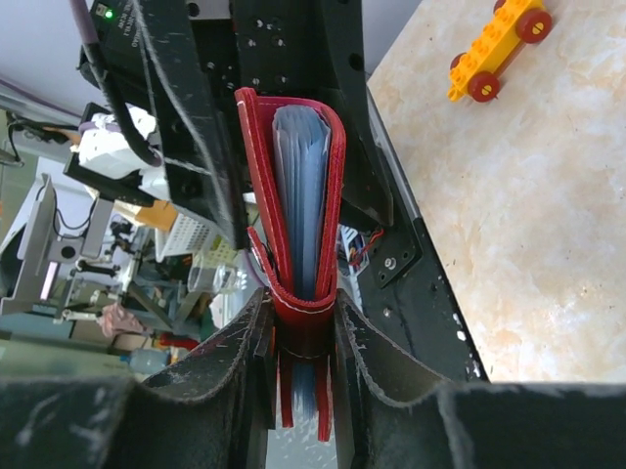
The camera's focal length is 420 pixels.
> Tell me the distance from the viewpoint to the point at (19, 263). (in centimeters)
55 centimeters
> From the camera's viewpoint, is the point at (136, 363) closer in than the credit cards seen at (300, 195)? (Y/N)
N
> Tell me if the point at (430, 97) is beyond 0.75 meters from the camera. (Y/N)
N
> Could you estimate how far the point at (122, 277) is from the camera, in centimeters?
278 centimeters
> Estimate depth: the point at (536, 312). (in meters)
0.31 meters
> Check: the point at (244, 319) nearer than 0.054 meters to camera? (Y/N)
N
